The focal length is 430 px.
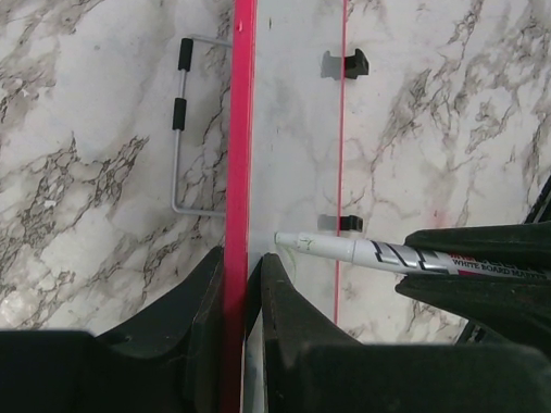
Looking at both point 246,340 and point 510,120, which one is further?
point 510,120

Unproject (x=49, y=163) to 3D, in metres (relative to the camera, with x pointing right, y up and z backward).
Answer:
(-0.174, 0.033, -0.319)

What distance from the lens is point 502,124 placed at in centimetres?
49.9

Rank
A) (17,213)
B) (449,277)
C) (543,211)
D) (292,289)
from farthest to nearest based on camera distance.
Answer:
(543,211)
(17,213)
(449,277)
(292,289)

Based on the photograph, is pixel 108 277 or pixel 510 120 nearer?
pixel 108 277

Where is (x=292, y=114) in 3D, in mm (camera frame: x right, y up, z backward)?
(8, 41, -193)

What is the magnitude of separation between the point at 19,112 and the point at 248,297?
284mm

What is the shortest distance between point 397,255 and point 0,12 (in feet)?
1.11

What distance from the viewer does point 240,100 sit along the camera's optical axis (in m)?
0.12

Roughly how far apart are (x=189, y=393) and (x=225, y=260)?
0.05 metres

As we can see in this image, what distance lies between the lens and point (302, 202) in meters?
0.22

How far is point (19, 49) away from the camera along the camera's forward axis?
1.033 feet

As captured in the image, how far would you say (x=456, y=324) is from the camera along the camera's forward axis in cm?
46.1

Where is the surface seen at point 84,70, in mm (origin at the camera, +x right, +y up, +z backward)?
(-152, 108, -331)

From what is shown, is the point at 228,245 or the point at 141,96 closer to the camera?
the point at 228,245

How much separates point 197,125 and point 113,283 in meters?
0.15

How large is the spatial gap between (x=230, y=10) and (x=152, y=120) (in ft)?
0.41

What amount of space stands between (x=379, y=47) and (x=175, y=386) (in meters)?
0.44

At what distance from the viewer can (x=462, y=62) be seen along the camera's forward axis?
48.0 centimetres

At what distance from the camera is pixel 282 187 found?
0.563ft

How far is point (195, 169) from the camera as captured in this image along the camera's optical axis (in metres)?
0.36

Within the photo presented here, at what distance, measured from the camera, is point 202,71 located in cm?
36.7

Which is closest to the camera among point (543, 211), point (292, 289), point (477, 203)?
point (292, 289)
